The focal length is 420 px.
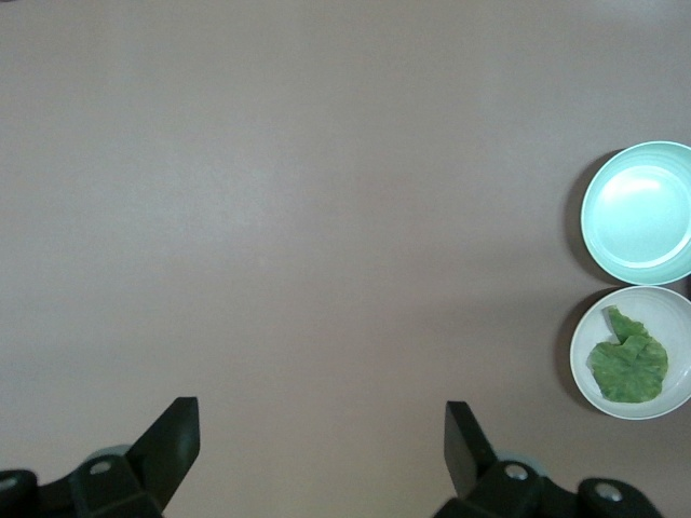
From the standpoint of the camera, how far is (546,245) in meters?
0.603

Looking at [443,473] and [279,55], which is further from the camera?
[443,473]

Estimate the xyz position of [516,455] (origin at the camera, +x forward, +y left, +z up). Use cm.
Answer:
(63.6, -25.7, -29.5)

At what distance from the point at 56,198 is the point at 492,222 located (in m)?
0.639

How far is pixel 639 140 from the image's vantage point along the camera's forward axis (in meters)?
0.585

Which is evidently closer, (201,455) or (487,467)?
(487,467)

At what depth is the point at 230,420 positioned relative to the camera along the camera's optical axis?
0.641m

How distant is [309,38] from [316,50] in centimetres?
1.9

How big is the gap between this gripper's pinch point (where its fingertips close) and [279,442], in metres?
0.533

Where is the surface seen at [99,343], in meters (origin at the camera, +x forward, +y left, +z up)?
(0.633, 0.379, -0.122)

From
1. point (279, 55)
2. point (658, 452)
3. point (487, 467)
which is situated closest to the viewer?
point (487, 467)

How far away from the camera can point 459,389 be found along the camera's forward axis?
0.627 meters

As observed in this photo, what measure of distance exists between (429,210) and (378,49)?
0.237 meters

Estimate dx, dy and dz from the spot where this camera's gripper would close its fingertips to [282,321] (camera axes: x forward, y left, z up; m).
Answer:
(0.459, 0.089, -0.023)

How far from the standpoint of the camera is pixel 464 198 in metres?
0.599

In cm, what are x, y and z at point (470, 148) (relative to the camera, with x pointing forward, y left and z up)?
(59.1, -17.2, 16.3)

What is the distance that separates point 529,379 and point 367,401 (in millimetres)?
245

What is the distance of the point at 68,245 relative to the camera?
61.8cm

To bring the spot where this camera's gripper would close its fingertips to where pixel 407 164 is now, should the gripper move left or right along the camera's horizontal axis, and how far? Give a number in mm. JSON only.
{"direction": "right", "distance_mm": 94}

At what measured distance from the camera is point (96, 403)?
64.3cm

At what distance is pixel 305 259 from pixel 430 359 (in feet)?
0.783

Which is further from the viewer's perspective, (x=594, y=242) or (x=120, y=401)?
(x=120, y=401)

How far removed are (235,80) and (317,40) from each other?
12.8cm

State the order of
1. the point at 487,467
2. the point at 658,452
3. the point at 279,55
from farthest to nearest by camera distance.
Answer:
the point at 658,452 → the point at 279,55 → the point at 487,467

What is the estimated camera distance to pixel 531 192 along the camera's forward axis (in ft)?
1.956

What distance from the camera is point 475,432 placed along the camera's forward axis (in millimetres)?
126

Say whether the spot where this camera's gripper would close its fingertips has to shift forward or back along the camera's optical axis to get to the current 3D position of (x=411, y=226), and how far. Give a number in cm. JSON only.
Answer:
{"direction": "forward", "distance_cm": 44.0}
